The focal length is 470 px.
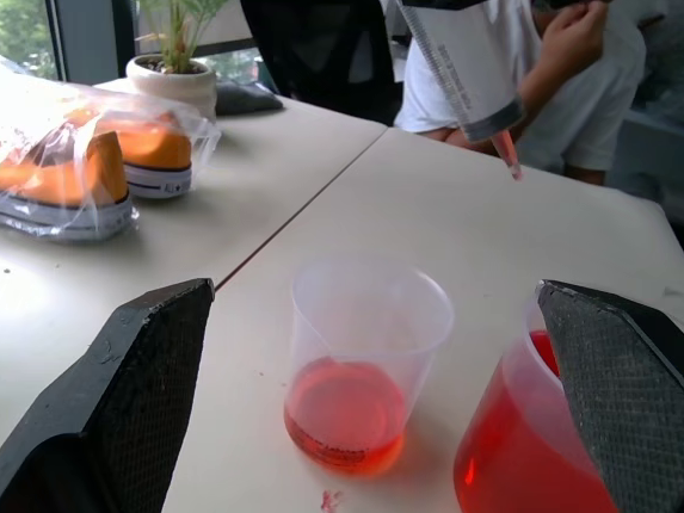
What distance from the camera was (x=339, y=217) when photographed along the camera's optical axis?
45.5cm

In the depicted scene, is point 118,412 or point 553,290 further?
point 553,290

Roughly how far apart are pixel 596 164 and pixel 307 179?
747 millimetres

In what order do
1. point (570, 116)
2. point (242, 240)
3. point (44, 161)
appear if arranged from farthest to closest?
point (570, 116) > point (242, 240) > point (44, 161)

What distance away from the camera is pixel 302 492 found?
219mm

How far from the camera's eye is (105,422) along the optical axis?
0.059 meters

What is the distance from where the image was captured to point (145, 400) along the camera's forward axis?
6.7cm

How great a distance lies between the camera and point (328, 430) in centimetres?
21.5

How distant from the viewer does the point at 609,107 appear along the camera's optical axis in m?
0.929

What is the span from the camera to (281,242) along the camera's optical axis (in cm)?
40.0

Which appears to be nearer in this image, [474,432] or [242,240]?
[474,432]

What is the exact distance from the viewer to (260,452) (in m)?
0.232

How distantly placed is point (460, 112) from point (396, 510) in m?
0.204

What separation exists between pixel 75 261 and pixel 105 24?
2.605 ft

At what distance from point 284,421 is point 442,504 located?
0.088 meters

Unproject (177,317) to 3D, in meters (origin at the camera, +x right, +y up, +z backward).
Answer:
(-0.029, -0.011, -0.081)

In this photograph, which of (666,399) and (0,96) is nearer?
(666,399)

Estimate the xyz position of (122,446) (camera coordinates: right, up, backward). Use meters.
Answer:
(-0.030, -0.026, -0.062)

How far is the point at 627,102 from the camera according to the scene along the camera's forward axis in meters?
0.937

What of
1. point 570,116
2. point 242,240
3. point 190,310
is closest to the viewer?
point 190,310

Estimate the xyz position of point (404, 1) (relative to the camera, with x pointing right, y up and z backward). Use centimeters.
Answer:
(3.0, 12.3, -22.8)

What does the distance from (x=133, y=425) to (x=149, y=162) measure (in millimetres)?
365

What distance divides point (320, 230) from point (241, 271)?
97 mm
